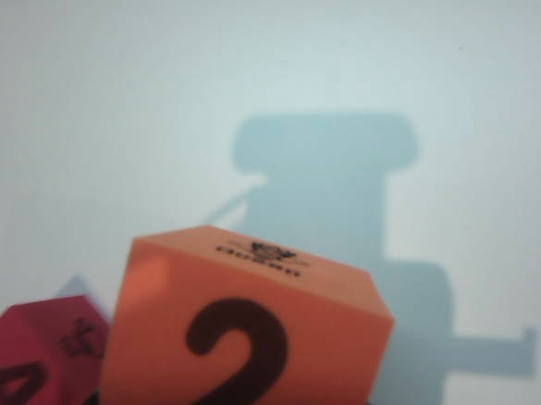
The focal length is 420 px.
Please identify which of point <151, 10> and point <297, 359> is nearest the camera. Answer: That's point <297, 359>.
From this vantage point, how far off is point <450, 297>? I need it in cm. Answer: Its depth is about 18.3 cm.
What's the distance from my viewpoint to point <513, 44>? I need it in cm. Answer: Looks like 18.8 cm.
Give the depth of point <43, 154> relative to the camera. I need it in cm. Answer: Estimated at 23.2 cm.
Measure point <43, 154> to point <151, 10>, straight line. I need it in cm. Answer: Roughly 9.7 cm in a straight line.
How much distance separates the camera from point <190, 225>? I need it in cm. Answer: That's 21.1 cm.
